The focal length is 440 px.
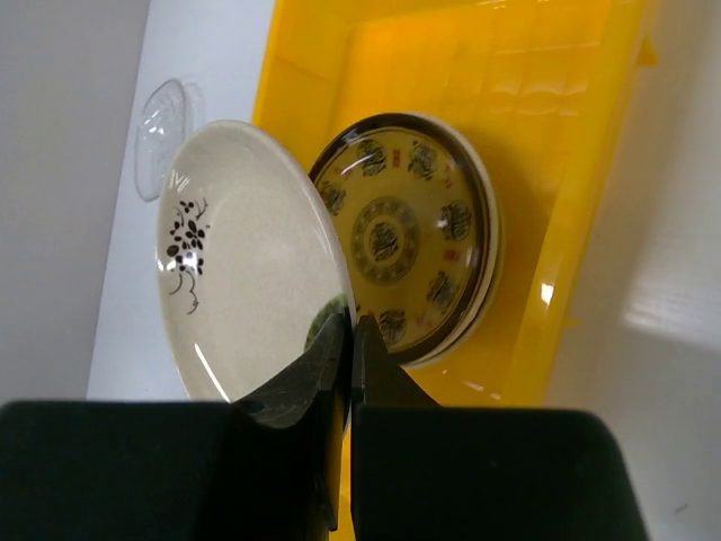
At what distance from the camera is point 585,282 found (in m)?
0.221

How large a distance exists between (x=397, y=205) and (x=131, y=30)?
1.990 ft

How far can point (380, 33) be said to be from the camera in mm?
324

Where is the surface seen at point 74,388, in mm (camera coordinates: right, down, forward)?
(-471, 193, 697)

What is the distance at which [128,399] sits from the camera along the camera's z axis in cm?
59.2

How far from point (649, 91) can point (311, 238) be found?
0.580 feet

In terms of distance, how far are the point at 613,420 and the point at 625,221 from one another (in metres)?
0.095

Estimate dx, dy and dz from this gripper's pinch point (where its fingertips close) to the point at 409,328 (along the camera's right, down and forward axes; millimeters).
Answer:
(28, 16, 106)

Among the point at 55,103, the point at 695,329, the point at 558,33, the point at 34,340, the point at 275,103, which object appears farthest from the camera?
the point at 34,340

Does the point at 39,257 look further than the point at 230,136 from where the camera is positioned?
Yes

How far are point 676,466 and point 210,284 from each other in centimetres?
22.8

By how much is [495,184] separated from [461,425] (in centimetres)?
23.9

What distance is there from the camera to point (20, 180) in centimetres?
59.2

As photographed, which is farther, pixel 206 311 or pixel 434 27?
pixel 434 27

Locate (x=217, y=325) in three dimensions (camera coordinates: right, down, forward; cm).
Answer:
(-7.4, 2.8, 21.5)

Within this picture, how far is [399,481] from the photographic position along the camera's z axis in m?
0.030

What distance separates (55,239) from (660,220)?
0.731m

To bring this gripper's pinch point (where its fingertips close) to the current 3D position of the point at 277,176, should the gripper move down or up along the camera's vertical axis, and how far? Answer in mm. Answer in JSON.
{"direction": "up", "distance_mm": 53}

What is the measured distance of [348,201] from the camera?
288 mm

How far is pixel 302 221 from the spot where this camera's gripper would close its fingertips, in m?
0.043

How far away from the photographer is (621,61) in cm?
16.2

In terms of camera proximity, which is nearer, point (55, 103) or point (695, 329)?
point (695, 329)

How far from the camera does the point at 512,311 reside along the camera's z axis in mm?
243

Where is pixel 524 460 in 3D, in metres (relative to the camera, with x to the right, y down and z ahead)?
(0.011, 0.014, 0.031)

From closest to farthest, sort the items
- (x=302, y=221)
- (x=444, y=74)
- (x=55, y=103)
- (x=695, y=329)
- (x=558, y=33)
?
(x=302, y=221), (x=695, y=329), (x=558, y=33), (x=444, y=74), (x=55, y=103)

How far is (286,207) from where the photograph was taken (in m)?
0.168

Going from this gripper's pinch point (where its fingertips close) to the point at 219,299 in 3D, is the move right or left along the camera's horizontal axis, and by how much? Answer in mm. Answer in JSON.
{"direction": "left", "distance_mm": 67}
